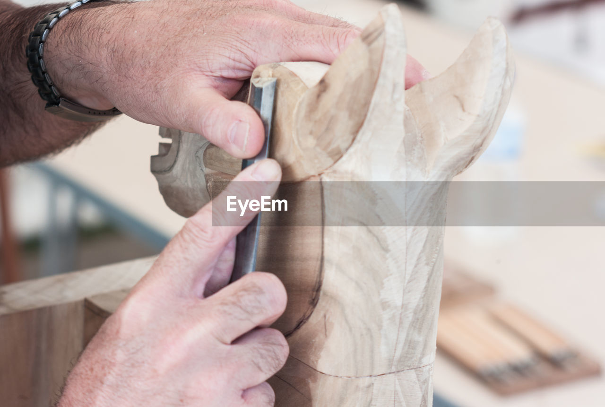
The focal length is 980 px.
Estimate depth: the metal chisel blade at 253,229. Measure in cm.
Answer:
about 51.5 centimetres
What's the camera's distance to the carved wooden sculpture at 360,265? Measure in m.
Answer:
about 0.500 metres
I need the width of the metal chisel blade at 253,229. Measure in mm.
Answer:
about 14 millimetres
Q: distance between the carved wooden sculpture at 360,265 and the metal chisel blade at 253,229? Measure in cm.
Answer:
about 6.1 centimetres
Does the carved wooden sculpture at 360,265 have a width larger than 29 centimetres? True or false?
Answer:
false
